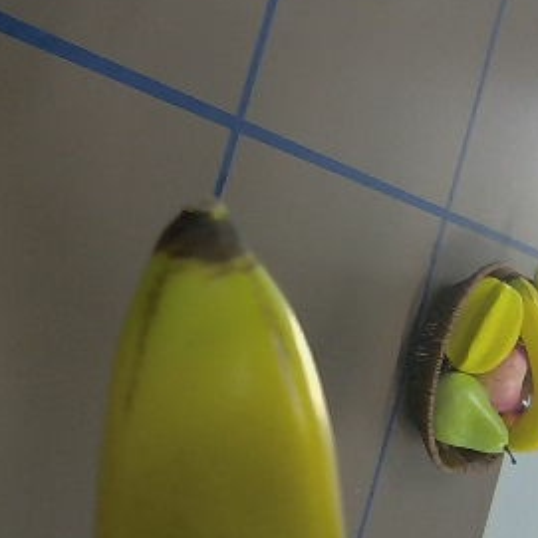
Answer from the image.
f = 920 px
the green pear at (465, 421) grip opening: 6.7 centimetres
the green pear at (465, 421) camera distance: 96.5 centimetres
